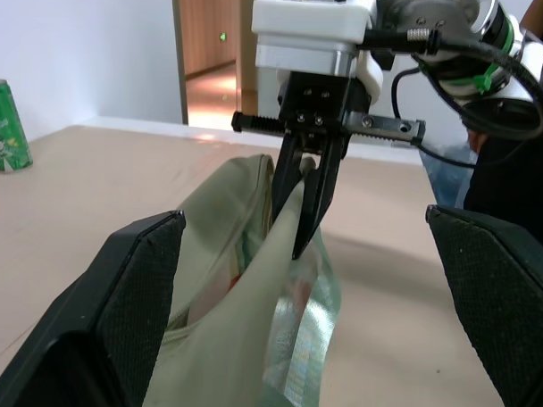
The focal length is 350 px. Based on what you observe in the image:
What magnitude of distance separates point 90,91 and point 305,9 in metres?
0.844

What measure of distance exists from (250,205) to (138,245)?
139 mm

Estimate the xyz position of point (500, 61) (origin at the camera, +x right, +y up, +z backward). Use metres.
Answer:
(0.123, 0.077, -0.184)

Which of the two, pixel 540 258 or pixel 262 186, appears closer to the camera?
pixel 540 258

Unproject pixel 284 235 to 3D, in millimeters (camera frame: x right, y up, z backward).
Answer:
(7, -16, -177)

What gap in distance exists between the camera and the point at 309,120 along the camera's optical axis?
20.2 centimetres

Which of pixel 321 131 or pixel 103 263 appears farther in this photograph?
pixel 321 131

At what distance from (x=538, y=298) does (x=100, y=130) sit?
2.867 feet

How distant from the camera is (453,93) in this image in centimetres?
27.9

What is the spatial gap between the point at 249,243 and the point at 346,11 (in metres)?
0.131

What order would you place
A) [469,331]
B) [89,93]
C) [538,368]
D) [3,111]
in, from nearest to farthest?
[538,368]
[469,331]
[3,111]
[89,93]

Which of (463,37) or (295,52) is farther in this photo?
(463,37)

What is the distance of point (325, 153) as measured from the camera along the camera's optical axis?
21.0 cm

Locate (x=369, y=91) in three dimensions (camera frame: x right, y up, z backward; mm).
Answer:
(64, 73, -227)

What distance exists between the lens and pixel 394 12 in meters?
0.225

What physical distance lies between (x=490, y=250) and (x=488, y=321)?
0.61 inches

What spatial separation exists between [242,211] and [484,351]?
0.152m

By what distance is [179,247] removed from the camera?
0.099m

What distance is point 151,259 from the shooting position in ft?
0.259

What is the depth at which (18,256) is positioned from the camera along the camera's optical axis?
0.386m

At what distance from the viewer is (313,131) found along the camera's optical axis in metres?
0.207

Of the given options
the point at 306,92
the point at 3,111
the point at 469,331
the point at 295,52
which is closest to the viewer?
the point at 469,331

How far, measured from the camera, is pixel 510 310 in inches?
2.62
